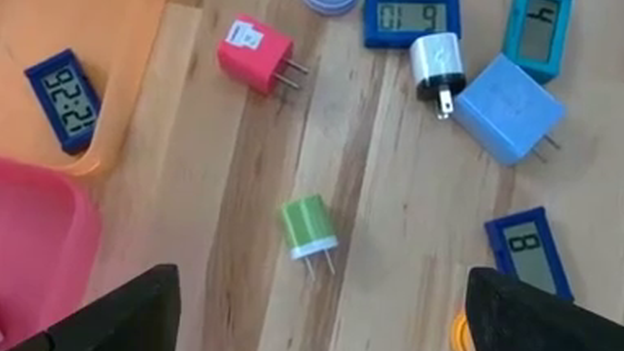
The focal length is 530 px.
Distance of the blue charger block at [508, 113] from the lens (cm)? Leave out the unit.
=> 32.9
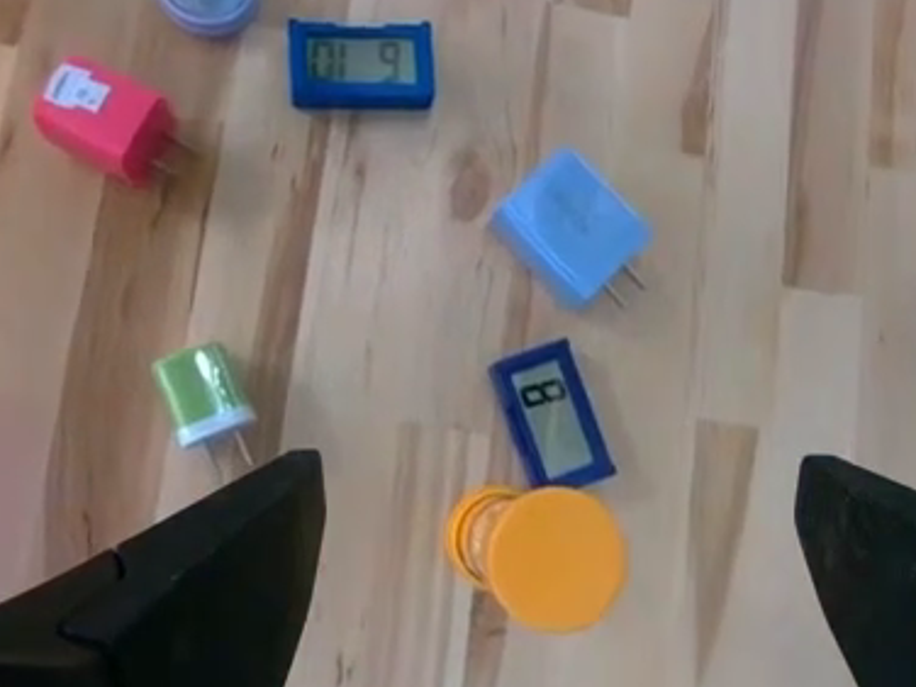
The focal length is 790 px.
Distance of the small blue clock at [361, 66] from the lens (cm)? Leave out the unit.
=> 34.3
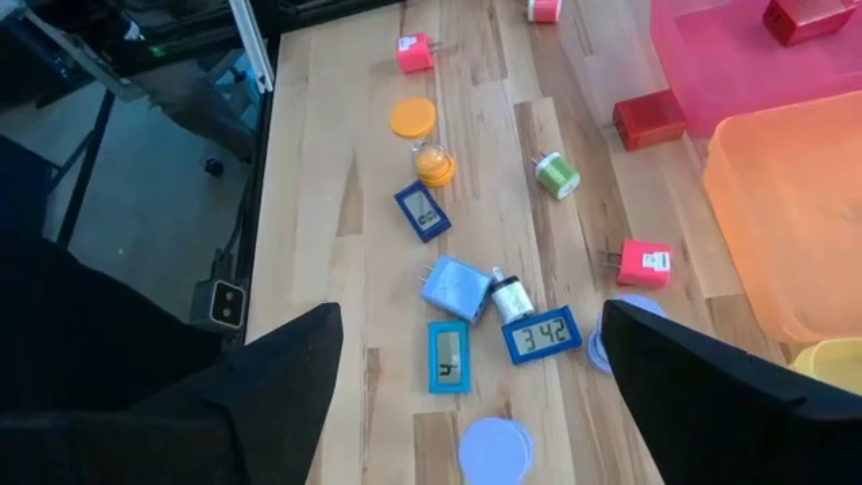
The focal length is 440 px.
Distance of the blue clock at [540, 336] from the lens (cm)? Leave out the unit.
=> 38.2
